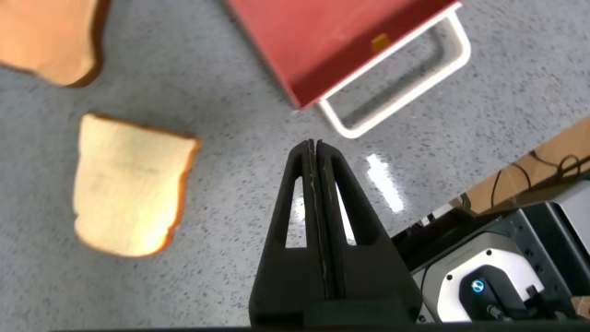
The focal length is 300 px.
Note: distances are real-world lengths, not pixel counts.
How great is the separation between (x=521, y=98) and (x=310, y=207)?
0.352 meters

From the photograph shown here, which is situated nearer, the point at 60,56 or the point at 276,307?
the point at 276,307

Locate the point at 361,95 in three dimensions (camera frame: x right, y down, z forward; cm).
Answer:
(7.6, -7.3, 31.1)

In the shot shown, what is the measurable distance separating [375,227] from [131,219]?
279 millimetres

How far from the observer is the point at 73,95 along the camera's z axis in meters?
0.292

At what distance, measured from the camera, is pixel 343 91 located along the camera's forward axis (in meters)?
0.310

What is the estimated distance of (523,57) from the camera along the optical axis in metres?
0.317

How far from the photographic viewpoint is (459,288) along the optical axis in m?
0.384

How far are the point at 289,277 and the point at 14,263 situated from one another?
382 millimetres

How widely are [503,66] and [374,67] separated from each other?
14.2 centimetres

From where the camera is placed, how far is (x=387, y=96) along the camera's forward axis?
1.027 ft

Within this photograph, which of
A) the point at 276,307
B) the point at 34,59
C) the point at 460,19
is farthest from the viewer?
the point at 460,19

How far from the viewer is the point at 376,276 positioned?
67 mm

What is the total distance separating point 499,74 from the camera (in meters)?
0.318

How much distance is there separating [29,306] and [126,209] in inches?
6.40

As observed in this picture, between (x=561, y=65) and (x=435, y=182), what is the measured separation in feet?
0.607

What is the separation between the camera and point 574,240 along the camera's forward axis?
376 millimetres

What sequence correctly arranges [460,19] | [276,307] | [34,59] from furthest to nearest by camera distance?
[460,19] → [34,59] → [276,307]

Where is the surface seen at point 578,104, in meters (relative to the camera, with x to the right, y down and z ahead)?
(0.321, -0.067, 0.328)

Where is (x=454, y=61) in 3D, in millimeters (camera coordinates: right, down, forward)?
(157, -99, 282)

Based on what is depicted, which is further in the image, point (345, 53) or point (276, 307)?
point (345, 53)

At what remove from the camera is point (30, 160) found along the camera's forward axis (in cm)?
29.7
